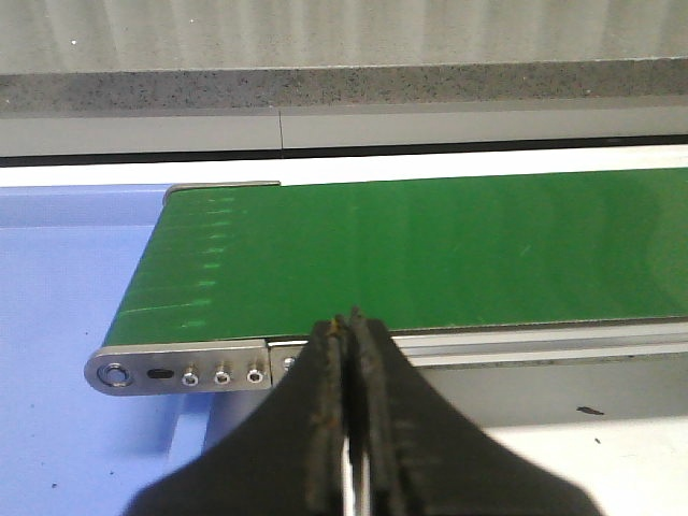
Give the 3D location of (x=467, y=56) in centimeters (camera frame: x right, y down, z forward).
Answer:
(12.1, -17.5, 52.3)

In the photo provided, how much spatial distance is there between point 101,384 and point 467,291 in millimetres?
180

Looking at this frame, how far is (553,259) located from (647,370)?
3.60 inches

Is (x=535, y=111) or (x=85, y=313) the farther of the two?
(x=535, y=111)

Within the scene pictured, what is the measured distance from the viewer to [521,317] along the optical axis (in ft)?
0.829

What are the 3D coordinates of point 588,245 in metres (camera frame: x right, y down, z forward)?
(0.138, 0.007, 0.301)

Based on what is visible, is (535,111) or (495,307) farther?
(535,111)

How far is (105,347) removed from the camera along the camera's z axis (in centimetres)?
24.0

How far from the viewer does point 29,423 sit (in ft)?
0.945

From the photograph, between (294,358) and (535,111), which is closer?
(294,358)

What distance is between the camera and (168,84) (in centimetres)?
50.8

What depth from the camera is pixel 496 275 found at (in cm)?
27.9

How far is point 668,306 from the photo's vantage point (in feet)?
0.847

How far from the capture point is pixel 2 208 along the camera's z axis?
0.438 meters

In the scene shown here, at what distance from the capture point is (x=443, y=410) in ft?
0.263

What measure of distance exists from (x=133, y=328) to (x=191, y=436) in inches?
2.35

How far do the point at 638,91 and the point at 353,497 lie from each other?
1.871 ft

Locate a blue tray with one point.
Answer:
(66, 280)
